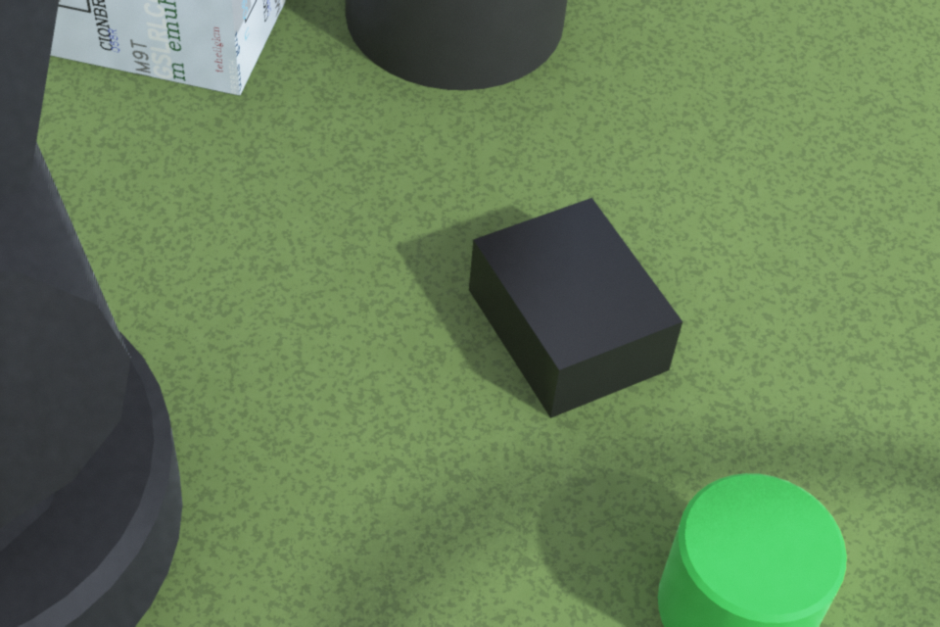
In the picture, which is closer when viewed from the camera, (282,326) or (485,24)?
(282,326)

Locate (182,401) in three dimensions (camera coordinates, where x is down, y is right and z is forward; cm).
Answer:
(2.4, -8.0, 41.4)

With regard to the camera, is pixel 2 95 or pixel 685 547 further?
pixel 685 547

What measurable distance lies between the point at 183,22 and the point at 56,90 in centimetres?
5.1

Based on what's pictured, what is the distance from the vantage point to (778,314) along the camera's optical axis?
0.445 meters

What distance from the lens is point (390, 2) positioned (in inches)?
18.71

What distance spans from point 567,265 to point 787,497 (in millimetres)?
95

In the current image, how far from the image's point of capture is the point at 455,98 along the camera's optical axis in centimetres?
49.3

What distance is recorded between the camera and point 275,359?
425 millimetres

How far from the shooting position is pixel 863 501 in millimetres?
407

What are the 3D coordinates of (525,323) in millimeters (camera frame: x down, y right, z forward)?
(3, 15, 411)

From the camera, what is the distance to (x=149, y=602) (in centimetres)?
36.9

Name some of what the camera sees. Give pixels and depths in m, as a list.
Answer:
- block (573, 306): 0.413 m

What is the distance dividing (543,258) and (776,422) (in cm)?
8.0

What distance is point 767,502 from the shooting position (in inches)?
14.36

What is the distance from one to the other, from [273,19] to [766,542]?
0.255 m

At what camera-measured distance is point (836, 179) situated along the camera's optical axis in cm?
48.1

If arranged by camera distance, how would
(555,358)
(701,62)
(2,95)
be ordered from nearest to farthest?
(2,95)
(555,358)
(701,62)
